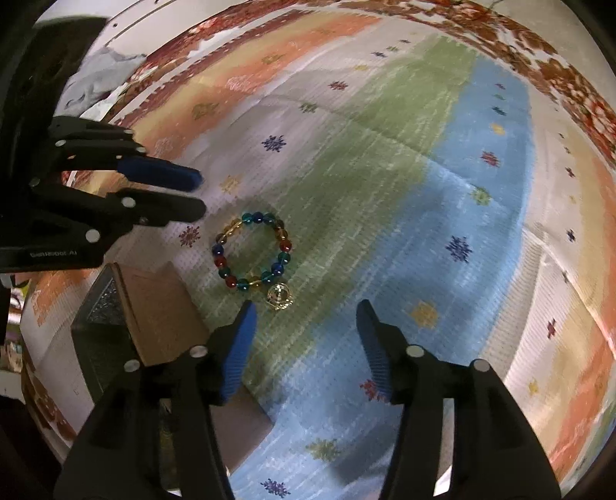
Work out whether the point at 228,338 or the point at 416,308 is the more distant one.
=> The point at 416,308
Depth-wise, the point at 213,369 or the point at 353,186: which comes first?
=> The point at 213,369
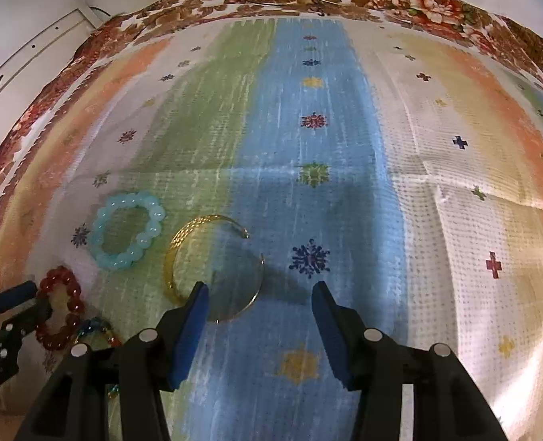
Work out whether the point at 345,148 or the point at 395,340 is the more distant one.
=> The point at 345,148
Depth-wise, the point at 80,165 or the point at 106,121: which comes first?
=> The point at 80,165
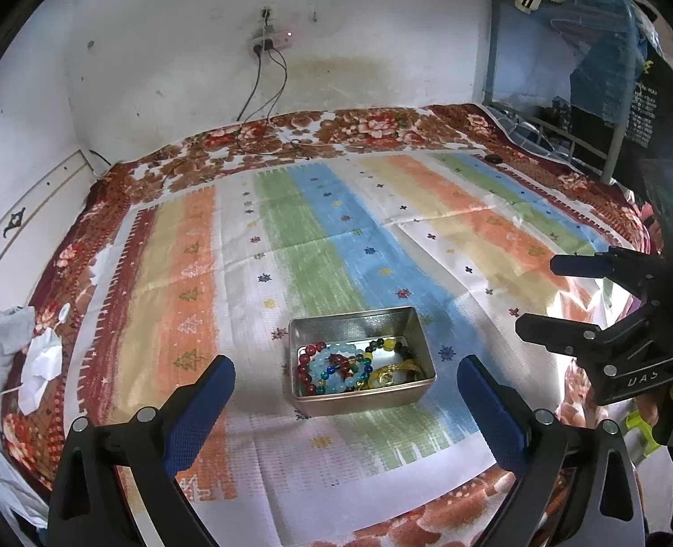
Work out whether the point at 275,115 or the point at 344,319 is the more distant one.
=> The point at 275,115
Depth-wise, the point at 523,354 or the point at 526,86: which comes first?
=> The point at 523,354
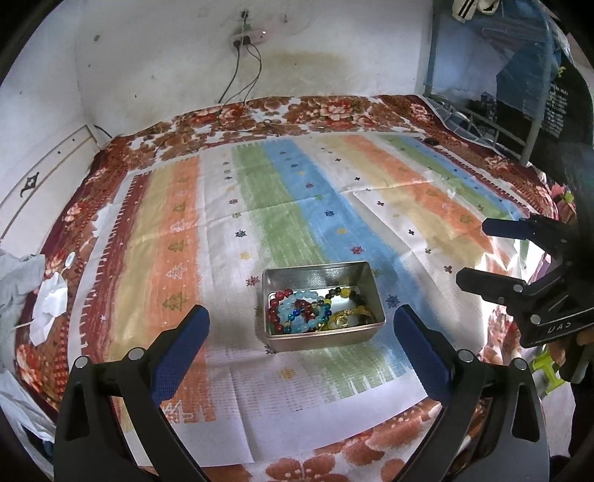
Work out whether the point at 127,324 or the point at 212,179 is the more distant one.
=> The point at 212,179
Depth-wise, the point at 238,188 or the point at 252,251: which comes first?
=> The point at 252,251
